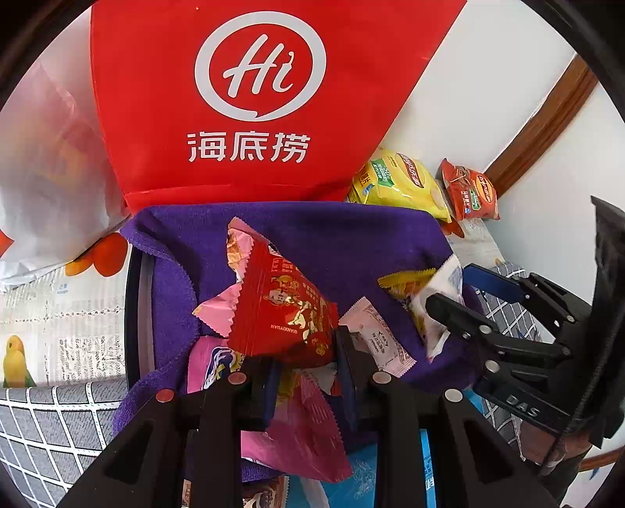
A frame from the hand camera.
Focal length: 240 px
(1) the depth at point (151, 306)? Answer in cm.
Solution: 16.0 cm
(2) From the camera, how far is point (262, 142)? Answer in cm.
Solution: 16.2 cm
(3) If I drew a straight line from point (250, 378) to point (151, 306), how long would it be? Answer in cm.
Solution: 13.3 cm
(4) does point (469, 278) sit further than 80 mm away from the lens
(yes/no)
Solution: yes
